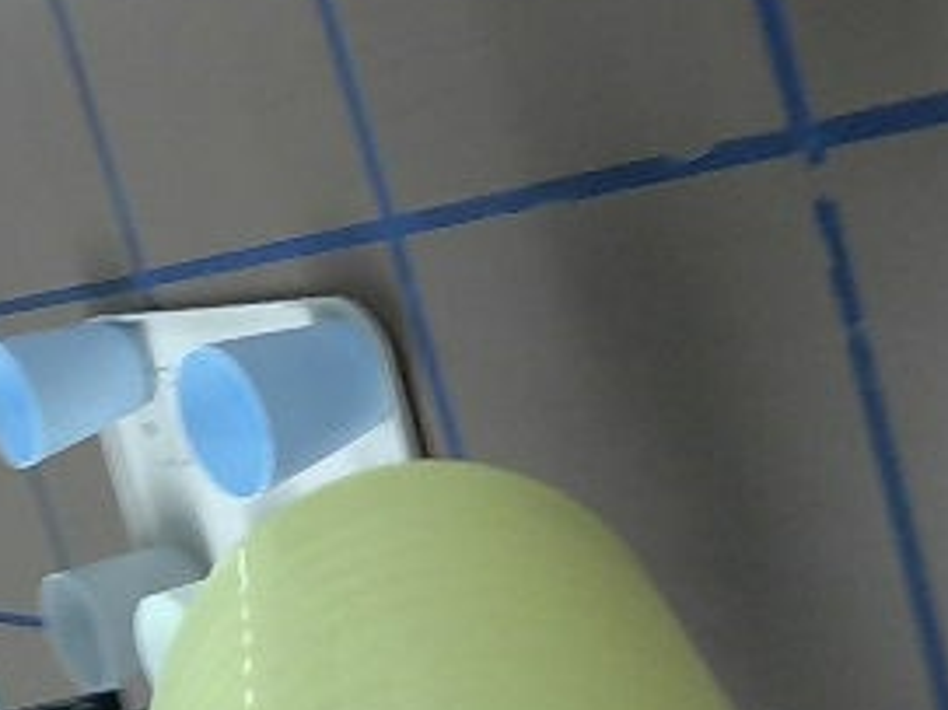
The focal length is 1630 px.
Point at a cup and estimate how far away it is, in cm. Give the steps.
Location: (274, 403)
Edges: (187, 435), (386, 369)
Size in the image = √((386 - 187)² + (435 - 369)²) = 210 px
Physical size ≈ 10.2 cm
Depth = focal length · physical size / size in the image = 1630 · 10.2 / 210 = 79.2 cm
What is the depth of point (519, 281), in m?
0.698
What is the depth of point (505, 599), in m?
0.157
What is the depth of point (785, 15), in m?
0.553
